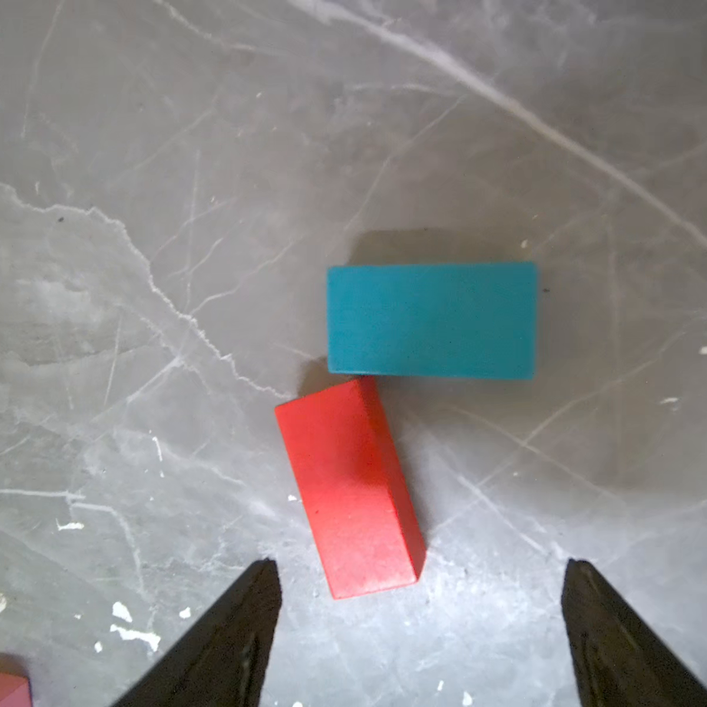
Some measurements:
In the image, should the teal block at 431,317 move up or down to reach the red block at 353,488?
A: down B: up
A: down
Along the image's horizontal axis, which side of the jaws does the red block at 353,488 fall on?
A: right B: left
B: left
